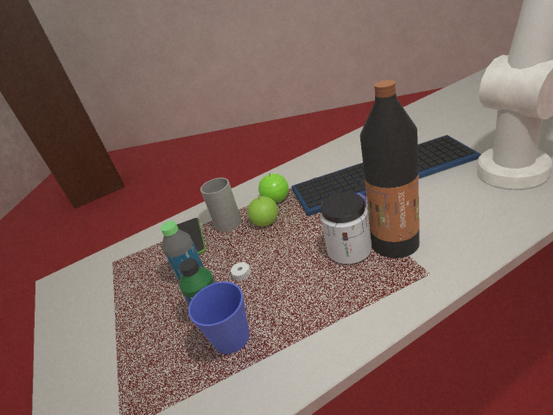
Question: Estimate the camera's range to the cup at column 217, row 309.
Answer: Approximately 645 mm.

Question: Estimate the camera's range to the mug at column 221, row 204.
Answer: Approximately 850 mm.

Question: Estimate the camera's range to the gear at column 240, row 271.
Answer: Approximately 747 mm.

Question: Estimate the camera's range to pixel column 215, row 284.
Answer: Approximately 627 mm.

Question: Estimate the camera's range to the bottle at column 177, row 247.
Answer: Approximately 719 mm.

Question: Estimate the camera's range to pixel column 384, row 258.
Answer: Approximately 710 mm.

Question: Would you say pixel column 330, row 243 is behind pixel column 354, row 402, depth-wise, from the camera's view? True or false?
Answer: False.

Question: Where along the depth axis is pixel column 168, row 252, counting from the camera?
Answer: Approximately 720 mm.

